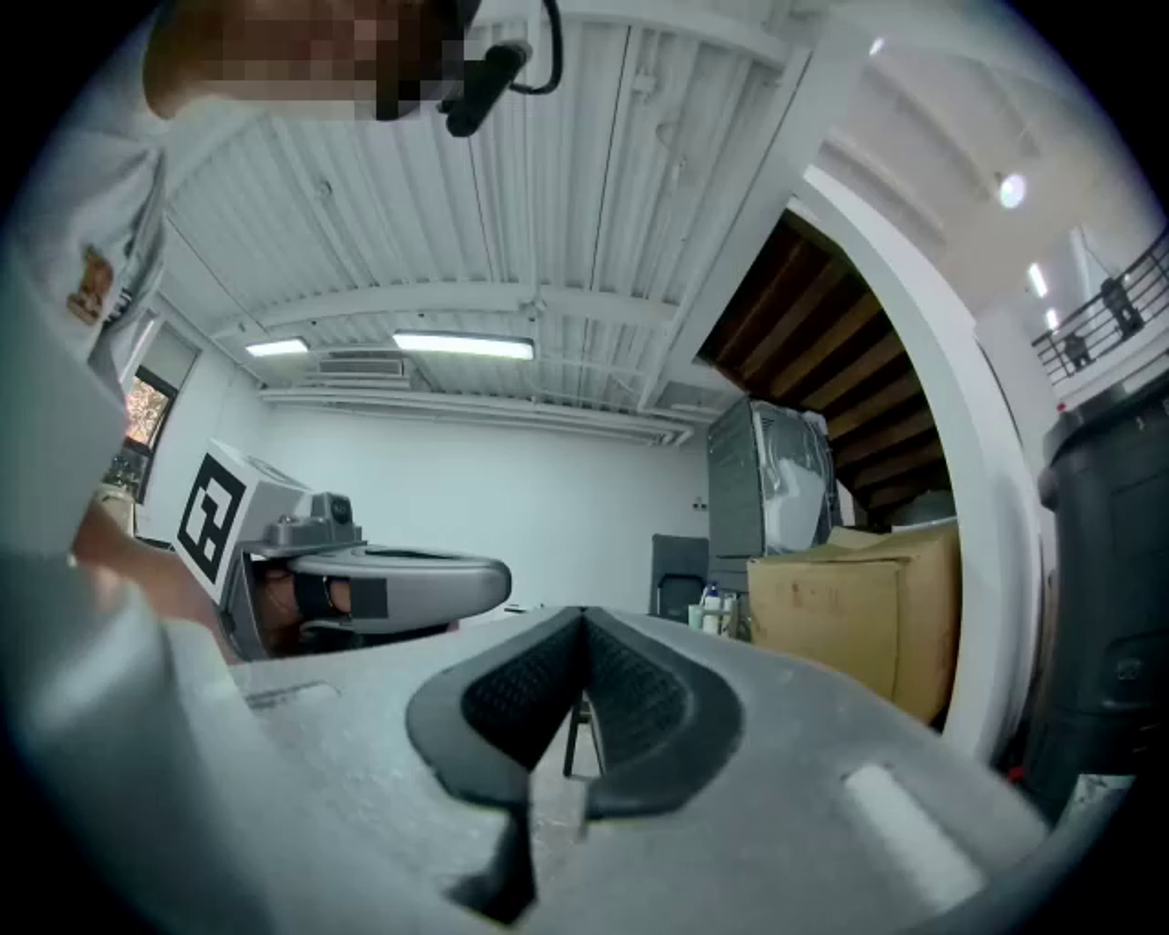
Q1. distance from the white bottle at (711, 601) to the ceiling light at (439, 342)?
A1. 245.1cm.

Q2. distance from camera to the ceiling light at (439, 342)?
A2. 194.9cm.

